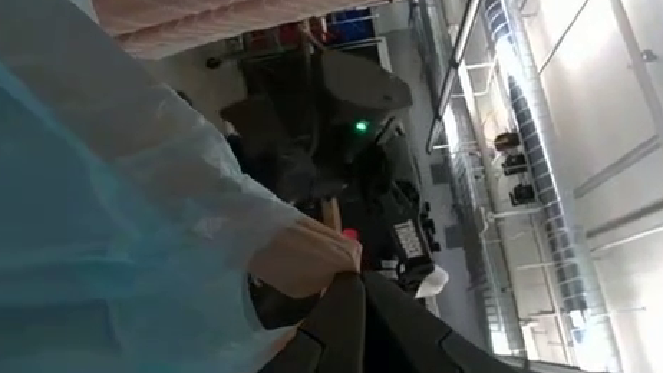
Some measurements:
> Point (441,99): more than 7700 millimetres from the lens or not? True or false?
false
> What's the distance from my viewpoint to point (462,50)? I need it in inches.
188.9 inches
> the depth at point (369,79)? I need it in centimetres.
35.4 centimetres
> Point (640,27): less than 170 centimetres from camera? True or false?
false
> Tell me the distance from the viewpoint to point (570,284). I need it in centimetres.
366.4 centimetres
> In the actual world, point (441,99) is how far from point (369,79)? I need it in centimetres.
481.0 centimetres
